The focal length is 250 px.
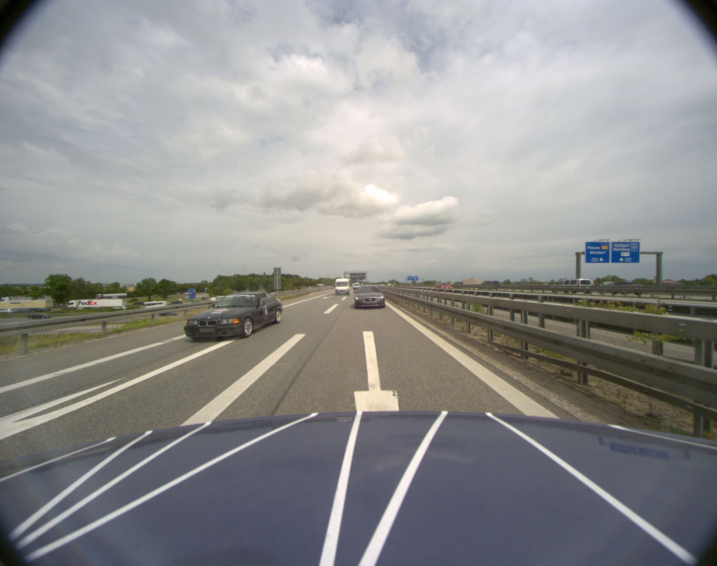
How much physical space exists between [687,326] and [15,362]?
1399 cm

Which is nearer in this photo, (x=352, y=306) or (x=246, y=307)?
(x=246, y=307)

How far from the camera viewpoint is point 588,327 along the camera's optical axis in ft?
11.4

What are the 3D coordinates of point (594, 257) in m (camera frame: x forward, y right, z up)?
(46.67, 43.53, 5.18)

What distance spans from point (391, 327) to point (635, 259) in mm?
62634

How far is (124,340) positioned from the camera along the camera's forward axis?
834cm

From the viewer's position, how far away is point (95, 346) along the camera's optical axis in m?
7.69

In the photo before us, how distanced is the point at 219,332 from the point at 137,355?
6.39 ft

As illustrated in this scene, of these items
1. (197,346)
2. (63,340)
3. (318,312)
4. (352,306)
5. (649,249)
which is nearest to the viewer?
(197,346)

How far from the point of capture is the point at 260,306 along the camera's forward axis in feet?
30.8

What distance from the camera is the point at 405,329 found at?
9.11m

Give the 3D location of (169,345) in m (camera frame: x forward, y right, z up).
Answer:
(7.42, -5.62, -1.77)

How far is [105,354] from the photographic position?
263 inches

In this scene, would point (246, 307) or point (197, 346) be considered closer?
point (197, 346)

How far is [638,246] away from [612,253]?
5.11 metres

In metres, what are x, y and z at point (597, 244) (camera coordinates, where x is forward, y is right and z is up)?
(46.65, 44.02, 7.73)

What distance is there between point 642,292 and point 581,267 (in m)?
35.0

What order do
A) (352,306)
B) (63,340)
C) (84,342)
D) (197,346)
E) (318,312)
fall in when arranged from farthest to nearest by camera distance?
1. (352,306)
2. (318,312)
3. (63,340)
4. (84,342)
5. (197,346)

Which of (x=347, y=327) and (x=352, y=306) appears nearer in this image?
(x=347, y=327)

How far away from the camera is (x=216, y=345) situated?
286 inches

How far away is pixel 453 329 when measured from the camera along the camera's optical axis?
912 centimetres

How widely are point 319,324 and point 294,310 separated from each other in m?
6.63

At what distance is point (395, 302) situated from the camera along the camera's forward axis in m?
22.0
